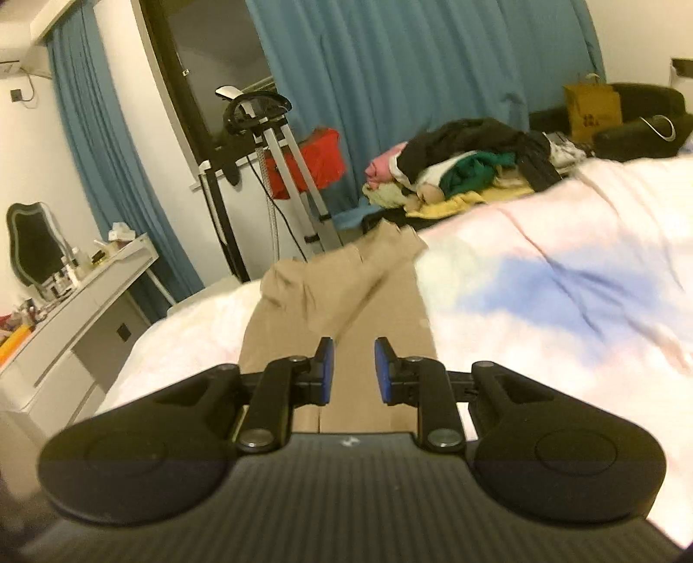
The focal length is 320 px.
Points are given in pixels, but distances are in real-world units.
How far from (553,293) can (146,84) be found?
1944mm

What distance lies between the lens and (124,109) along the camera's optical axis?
130.5 centimetres

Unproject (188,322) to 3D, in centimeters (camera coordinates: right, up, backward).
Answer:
(-30.5, -9.9, -54.1)

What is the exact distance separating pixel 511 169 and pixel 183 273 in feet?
5.738

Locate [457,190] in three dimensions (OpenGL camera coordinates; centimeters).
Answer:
(36.1, 27.1, -103.9)

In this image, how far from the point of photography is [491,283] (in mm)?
387

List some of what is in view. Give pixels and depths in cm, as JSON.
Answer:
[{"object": "tan garment", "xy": [347, 295], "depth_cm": 43.7}, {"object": "white dresser", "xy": [87, 295], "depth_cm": 101.4}]

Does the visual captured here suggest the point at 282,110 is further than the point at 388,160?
No

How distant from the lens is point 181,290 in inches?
68.09

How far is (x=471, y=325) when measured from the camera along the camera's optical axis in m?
0.344

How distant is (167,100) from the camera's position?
1.363 meters

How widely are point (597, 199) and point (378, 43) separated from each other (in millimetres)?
1190

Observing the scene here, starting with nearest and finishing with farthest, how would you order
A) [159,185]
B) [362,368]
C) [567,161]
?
1. [362,368]
2. [567,161]
3. [159,185]

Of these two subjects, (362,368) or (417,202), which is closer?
(362,368)

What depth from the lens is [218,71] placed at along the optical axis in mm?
1394

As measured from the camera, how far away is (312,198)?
3.963 ft

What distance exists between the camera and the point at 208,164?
1007mm

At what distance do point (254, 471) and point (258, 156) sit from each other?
1094 millimetres
